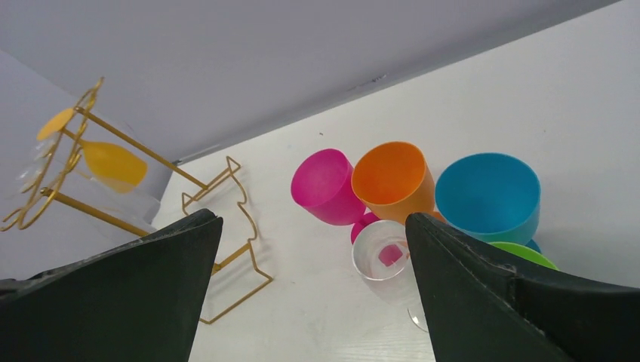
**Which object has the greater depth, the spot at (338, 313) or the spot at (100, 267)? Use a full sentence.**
Of the spot at (338, 313) and the spot at (100, 267), the more distant from the viewpoint is the spot at (338, 313).

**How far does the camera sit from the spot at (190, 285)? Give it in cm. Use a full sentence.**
The spot at (190, 285) lies at roughly 11.6 cm from the camera.

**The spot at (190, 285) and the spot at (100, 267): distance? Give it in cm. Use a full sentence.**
The 3D distance between the spot at (190, 285) and the spot at (100, 267) comes to 4.1 cm.

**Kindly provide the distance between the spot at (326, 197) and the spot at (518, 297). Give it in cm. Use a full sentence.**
In the real scene, the spot at (326, 197) and the spot at (518, 297) are separated by 39.0 cm, point to point.

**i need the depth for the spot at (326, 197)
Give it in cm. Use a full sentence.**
Along the camera's viewing axis, the spot at (326, 197) is 45.7 cm out.

